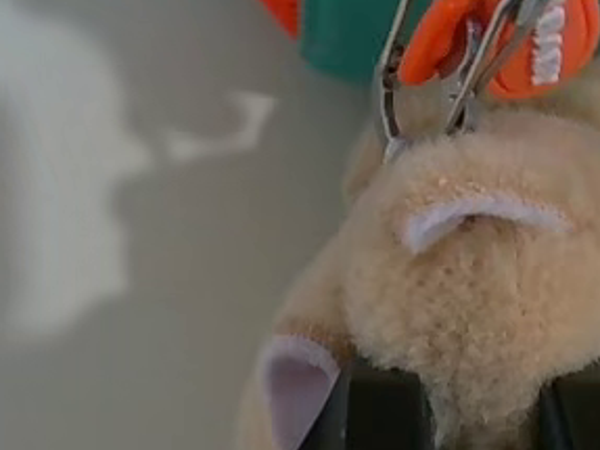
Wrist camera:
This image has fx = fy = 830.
Given the spot at 498,84 and the spot at 151,132, the farther one from the lens is the spot at 151,132.
Straight-line distance, the spot at 458,423 to the spot at 519,384: 7mm.
From where the picture was taken, the spot at 488,377 is about 75mm away.
The distance from the camera to the spot at 458,423 is 76mm.
The spot at 21,195 has a depth from the camera of 161mm.
The spot at 394,428 sits 69mm from the camera.
